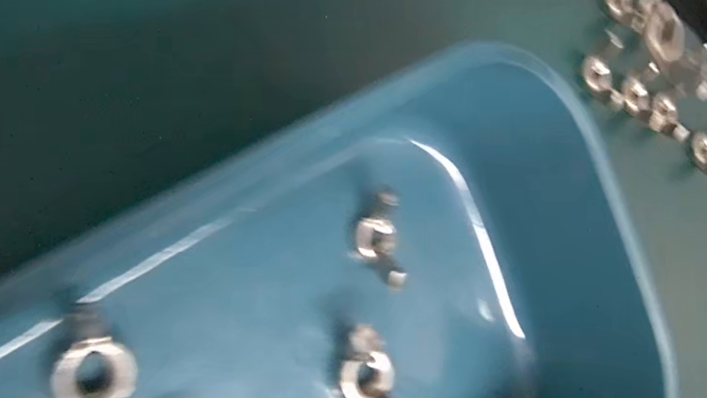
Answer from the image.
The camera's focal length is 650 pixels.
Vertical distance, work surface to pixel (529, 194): 0.7 inches.
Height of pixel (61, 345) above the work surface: 0.0 inches.
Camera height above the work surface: 8.0 inches.
